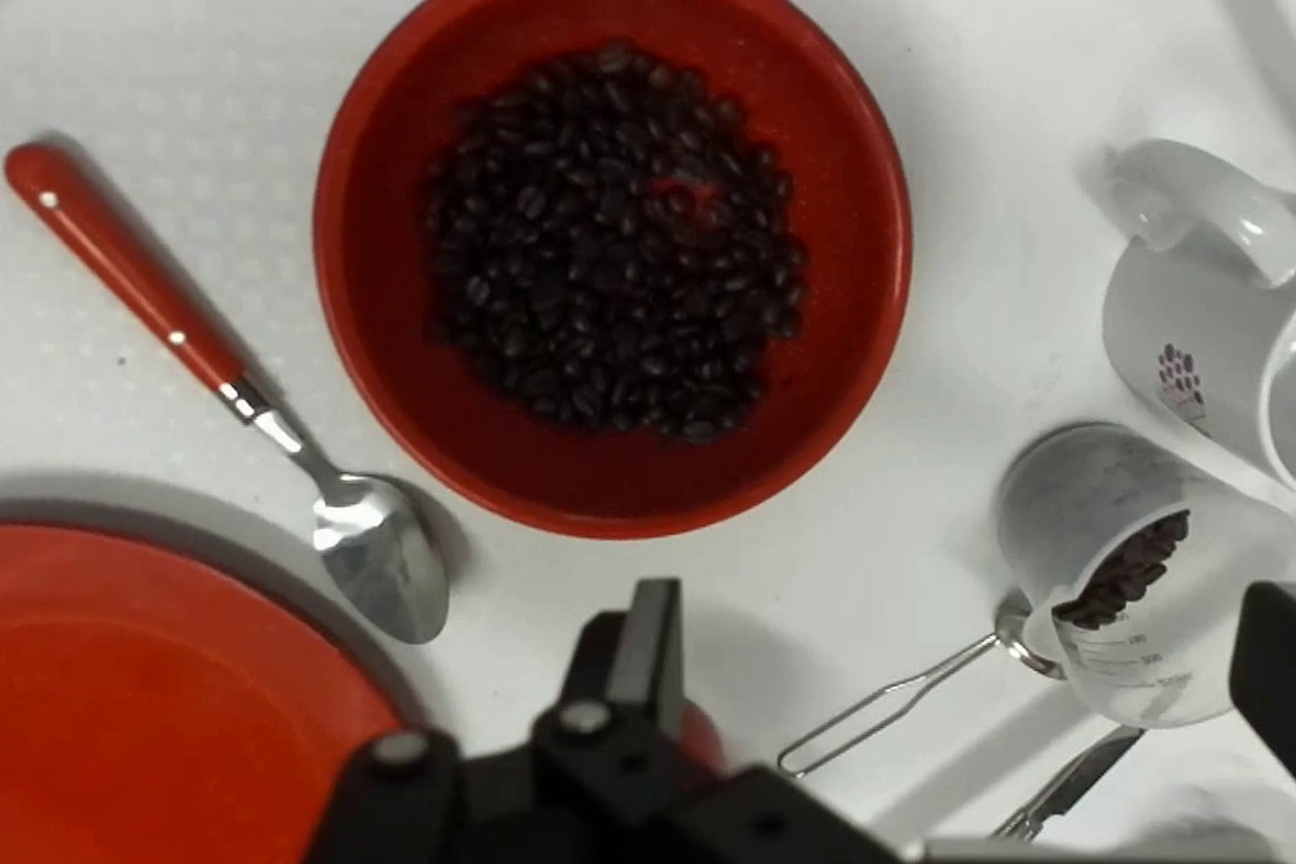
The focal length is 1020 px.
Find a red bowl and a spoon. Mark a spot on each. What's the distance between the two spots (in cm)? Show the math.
Red bowl: at (616, 484), depth ≈ 32.7 cm
Spoon: at (368, 539), depth ≈ 35.6 cm
Gap across the image ≈ 9.2 cm
Depth gap = 35.6 - 32.7 = 2.9 cm
Total distance = √(gap across the image² + depth gap²) = √(9.2² + 2.9²) = 9.6 cm
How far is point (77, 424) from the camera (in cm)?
33.6
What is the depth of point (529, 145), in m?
0.309
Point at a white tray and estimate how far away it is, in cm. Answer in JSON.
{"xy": [35, 404], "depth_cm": 33.1}
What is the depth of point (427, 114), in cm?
29.4
